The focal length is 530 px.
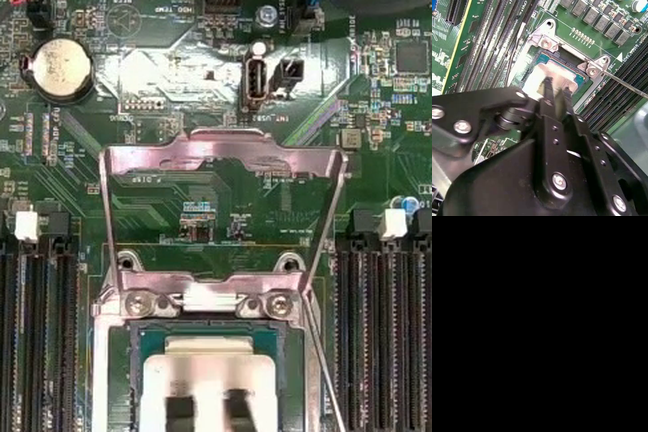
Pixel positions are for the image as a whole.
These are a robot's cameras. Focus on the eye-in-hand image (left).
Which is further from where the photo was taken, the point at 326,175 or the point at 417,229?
the point at 417,229

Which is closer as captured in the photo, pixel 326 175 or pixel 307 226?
pixel 326 175

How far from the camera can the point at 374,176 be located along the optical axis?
187mm

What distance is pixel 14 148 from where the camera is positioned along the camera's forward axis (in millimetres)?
176

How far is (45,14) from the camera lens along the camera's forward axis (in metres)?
0.174

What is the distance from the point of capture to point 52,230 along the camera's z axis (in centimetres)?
16.0

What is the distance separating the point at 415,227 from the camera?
0.170m

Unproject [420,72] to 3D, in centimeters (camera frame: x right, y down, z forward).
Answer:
(7.2, -5.1, 19.0)

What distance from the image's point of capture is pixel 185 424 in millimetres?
137

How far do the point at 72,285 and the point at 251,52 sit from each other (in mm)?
97

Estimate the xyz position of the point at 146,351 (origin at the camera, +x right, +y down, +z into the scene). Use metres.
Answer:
(-0.022, 0.044, 0.170)

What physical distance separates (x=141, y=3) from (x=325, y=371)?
0.141 metres

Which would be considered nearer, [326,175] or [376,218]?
[326,175]

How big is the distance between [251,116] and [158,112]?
0.032 m

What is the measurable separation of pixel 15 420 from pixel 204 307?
2.85 inches

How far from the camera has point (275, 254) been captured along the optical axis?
182 millimetres

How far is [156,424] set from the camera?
0.547 feet
